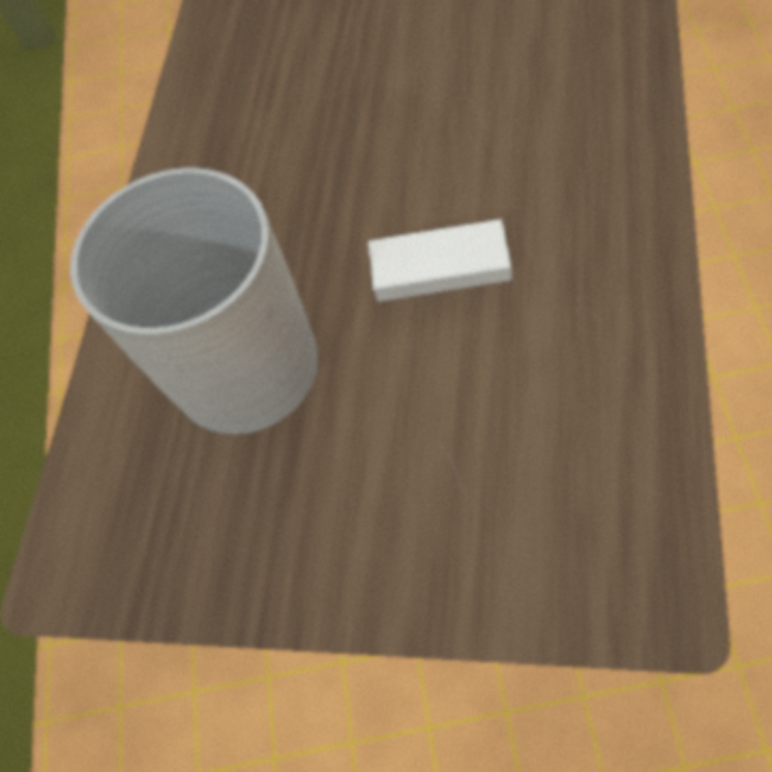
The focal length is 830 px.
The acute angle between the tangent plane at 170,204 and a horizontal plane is 90°.
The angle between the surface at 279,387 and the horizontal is 88°.
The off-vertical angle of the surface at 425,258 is 90°.
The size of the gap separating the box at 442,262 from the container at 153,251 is 33 mm.
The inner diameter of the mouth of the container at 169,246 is 68 mm.
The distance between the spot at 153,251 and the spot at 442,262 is 125 mm.
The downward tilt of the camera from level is 62°.
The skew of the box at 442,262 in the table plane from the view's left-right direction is 6°.
